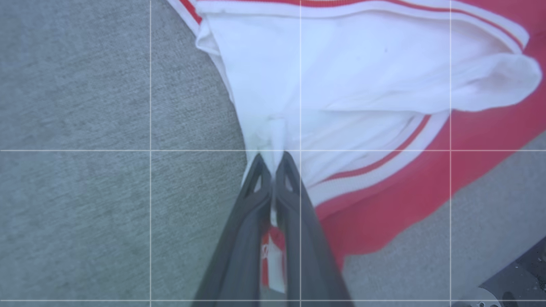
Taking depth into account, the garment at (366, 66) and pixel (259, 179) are 7.9 cm apart.
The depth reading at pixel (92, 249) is 11.3 cm.
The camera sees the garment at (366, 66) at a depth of 12.0 cm.
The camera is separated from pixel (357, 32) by 12.0 cm.
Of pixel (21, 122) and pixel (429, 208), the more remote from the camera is pixel (429, 208).
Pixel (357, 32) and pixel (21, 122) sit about 16.4 cm from each other.
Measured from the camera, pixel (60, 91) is 11.6 cm away.
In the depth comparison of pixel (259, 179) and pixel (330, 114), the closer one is pixel (259, 179).
